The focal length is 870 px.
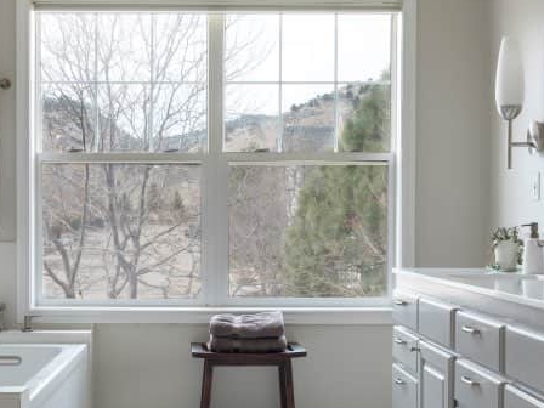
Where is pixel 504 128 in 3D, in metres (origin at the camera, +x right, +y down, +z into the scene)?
(1.08, -0.35, 4.17)

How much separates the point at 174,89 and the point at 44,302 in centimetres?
125

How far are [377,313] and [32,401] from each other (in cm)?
202

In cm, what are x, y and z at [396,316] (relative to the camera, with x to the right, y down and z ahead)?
(53, 48, 372)

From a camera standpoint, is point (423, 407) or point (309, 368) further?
point (309, 368)

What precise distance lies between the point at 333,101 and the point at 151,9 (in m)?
1.01

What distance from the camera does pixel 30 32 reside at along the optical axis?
4248 mm

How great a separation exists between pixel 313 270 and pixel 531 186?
1.14m

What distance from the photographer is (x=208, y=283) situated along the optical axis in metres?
4.32

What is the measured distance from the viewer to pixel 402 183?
4.36 metres

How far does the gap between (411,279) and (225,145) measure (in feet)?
4.28

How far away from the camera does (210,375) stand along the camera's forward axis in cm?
391

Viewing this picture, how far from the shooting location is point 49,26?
4342 mm

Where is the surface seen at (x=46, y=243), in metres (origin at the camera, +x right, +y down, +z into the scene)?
(-1.13, 0.20, 4.30)

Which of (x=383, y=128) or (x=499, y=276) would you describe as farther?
(x=383, y=128)

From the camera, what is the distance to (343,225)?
4.41 metres

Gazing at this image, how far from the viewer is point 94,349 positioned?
4191 millimetres

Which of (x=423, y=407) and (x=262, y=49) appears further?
(x=262, y=49)

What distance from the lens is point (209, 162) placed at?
4.34 m

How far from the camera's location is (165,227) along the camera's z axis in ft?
14.2

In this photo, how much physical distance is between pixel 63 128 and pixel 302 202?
4.11 feet
